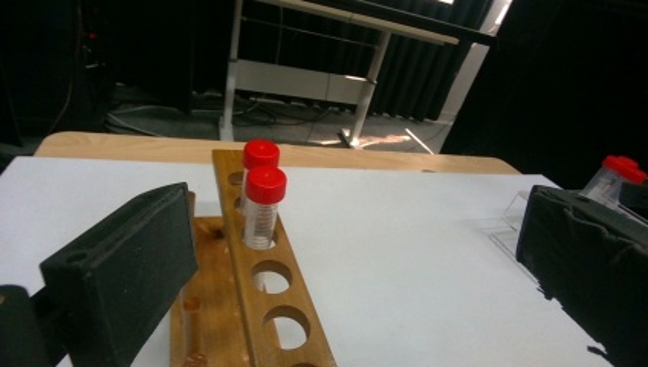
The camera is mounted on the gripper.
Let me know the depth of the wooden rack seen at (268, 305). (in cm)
16 cm
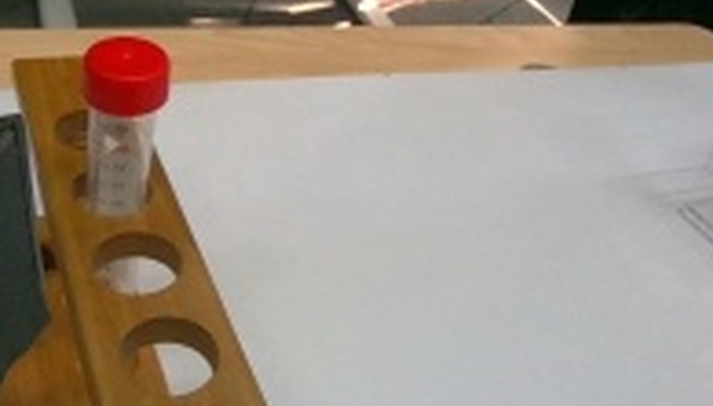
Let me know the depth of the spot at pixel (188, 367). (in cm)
29 cm
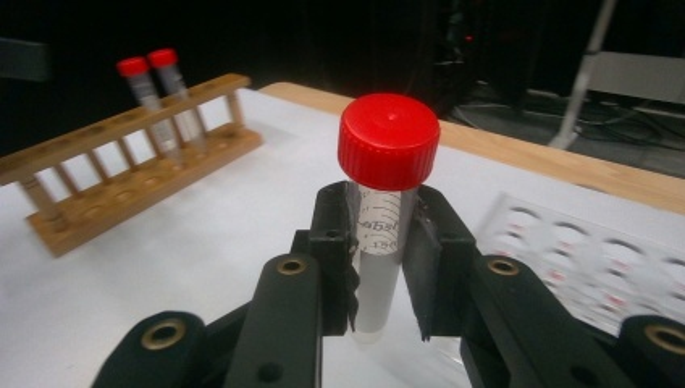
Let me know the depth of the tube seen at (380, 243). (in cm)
8 cm
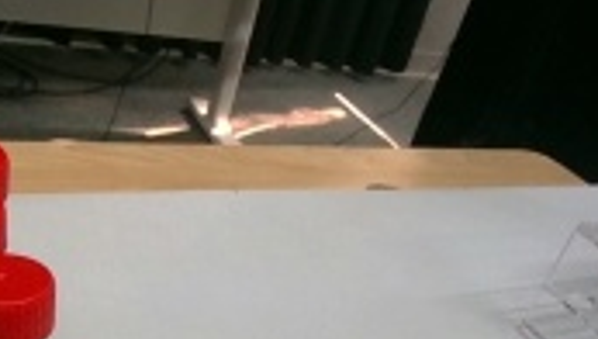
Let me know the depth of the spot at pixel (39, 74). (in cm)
202 cm
